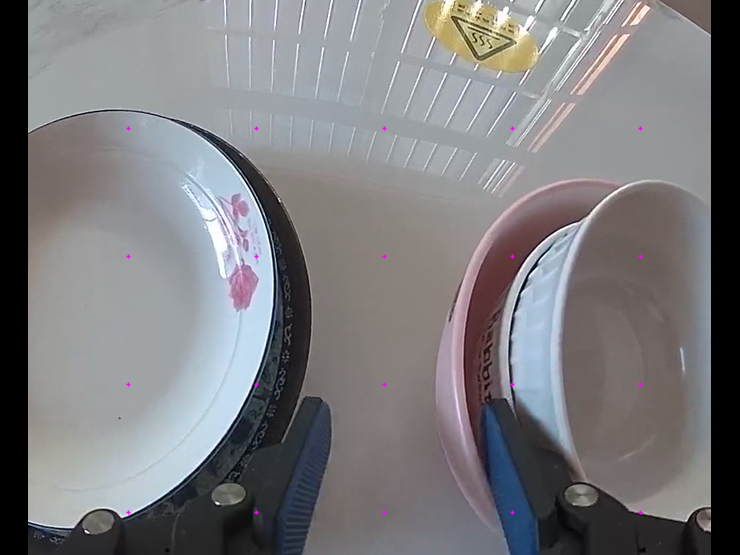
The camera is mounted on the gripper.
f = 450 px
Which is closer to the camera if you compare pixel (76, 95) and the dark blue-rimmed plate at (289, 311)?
The dark blue-rimmed plate at (289, 311)

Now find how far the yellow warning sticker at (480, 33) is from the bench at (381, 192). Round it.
7 inches

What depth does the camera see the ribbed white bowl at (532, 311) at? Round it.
4 inches

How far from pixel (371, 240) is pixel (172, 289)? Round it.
4 inches

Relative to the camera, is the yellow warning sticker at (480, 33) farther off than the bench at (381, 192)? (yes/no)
Yes

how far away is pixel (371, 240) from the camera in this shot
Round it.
9 inches

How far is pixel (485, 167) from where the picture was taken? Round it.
10 inches

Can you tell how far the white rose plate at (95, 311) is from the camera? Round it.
7 inches

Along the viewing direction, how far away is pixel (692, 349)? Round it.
6 inches

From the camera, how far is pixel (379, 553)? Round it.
6 inches

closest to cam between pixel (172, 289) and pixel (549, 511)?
Pixel (549, 511)

